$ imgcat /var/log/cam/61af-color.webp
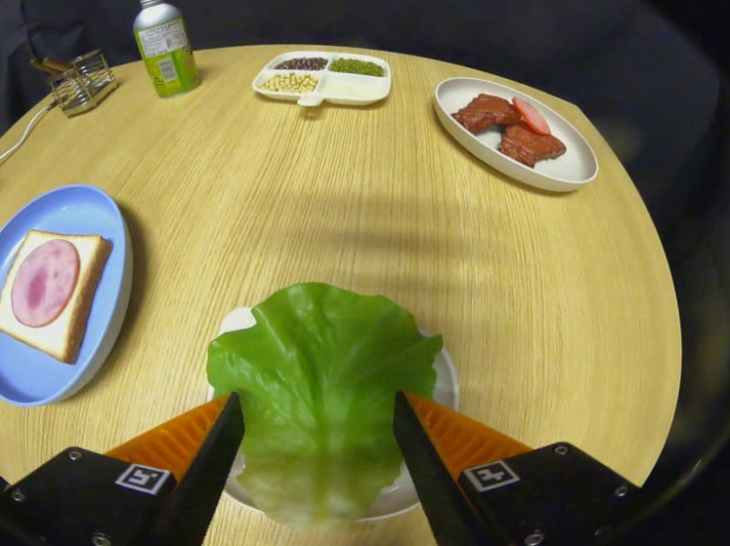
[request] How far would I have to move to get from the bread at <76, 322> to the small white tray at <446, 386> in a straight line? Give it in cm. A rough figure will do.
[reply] 24
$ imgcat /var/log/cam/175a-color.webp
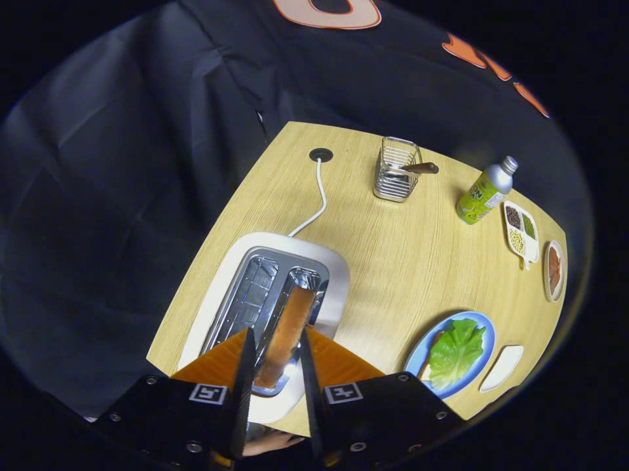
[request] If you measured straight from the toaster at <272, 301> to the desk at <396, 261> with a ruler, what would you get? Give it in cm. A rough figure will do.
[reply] 25
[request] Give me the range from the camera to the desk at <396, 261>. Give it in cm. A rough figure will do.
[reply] 35
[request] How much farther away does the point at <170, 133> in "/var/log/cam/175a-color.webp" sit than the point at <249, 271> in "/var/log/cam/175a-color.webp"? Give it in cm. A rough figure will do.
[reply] 30
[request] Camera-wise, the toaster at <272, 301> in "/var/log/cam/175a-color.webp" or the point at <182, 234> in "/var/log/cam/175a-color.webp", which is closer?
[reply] toaster at <272, 301> in "/var/log/cam/175a-color.webp"
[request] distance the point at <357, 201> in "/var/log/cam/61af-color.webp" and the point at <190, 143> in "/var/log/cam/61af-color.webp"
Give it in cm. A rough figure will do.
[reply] 19
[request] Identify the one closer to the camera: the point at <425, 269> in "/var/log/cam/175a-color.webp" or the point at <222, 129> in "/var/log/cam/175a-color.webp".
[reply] point at <425, 269> in "/var/log/cam/175a-color.webp"
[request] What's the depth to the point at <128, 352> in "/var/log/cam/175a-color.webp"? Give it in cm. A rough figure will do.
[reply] 42
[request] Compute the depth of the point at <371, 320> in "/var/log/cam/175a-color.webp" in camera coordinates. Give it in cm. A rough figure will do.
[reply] 31
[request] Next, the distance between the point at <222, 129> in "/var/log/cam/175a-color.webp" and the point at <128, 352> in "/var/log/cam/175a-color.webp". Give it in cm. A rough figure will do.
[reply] 101
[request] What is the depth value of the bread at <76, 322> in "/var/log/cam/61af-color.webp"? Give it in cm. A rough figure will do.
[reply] 14
